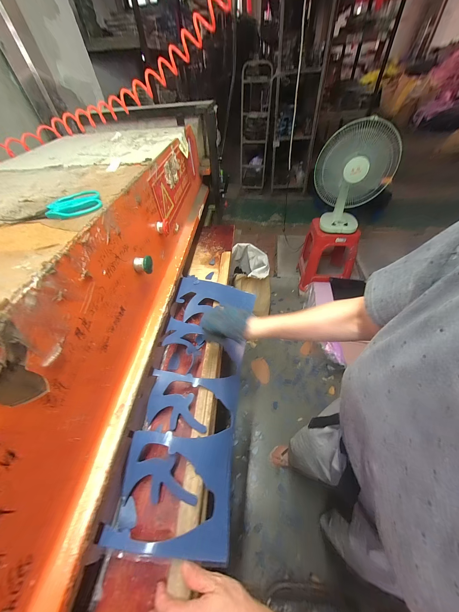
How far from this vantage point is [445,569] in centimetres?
15.0

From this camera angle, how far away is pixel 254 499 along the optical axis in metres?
0.998

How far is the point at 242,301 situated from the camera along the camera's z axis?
2.020 ft

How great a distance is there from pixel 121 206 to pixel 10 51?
59.48 inches

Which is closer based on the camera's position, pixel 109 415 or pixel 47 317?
pixel 47 317

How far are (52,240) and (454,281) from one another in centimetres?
45.0

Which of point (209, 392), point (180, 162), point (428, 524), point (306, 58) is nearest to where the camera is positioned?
point (428, 524)

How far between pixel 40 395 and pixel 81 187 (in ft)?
1.336

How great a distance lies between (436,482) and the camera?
16.4 centimetres

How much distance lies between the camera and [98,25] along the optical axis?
168.5 cm

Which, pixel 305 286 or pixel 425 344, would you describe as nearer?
pixel 425 344

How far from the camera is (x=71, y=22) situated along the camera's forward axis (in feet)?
4.638

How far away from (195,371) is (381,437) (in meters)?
0.375

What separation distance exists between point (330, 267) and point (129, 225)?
5.237 ft

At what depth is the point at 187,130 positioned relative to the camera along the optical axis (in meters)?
0.729

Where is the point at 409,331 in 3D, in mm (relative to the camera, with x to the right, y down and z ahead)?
(172, 25, 203)

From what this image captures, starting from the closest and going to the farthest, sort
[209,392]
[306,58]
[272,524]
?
[209,392] → [272,524] → [306,58]

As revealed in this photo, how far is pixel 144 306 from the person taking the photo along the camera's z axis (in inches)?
18.56

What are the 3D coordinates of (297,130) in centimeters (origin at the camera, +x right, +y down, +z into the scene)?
(69.3, -179.6, 217.4)

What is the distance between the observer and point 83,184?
1.442ft

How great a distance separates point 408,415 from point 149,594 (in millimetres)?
417

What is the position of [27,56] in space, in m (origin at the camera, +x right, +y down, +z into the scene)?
(-1.116, -1.380, 1.174)

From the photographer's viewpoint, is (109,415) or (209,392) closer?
(109,415)
